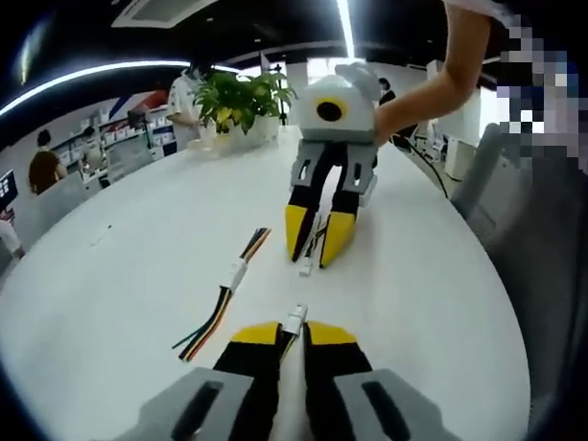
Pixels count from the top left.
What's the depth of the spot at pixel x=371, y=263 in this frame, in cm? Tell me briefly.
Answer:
The distance between the lens and the spot at pixel x=371, y=263 is 17.0cm.
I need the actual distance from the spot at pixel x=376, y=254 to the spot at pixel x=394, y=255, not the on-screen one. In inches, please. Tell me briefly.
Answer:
As the crow flies, the spot at pixel x=376, y=254 to the spot at pixel x=394, y=255 is 0.7in.
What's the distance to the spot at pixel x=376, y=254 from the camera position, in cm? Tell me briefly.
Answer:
Relative to the camera, the spot at pixel x=376, y=254 sits at a depth of 17.9cm.
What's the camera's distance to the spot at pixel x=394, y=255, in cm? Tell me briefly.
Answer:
Measured from the camera, the spot at pixel x=394, y=255 is 17.6cm away.
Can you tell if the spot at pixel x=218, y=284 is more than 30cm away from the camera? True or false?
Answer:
false
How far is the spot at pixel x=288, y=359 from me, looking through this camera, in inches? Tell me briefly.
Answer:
From the lens, the spot at pixel x=288, y=359 is about 4.0in away.
